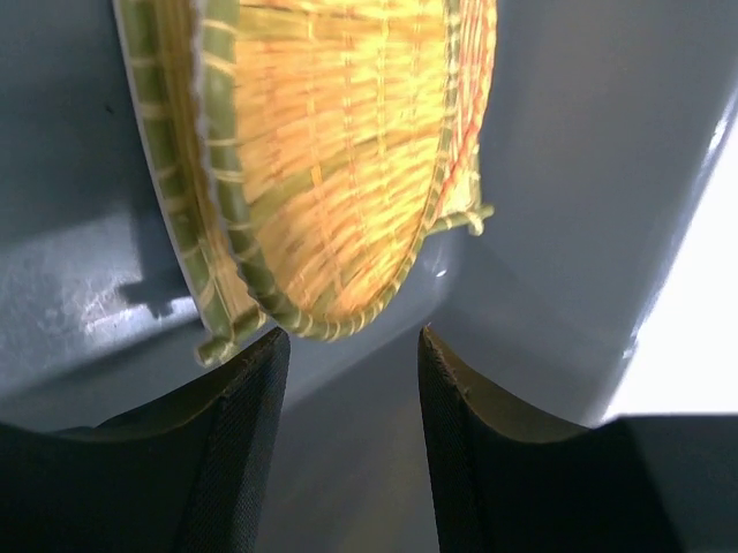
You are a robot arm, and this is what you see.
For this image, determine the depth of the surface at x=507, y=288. 32.7 centimetres
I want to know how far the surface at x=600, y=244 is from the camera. 28.4 centimetres
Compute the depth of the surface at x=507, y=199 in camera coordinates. 30.4 centimetres
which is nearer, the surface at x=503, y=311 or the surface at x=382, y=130 the surface at x=382, y=130
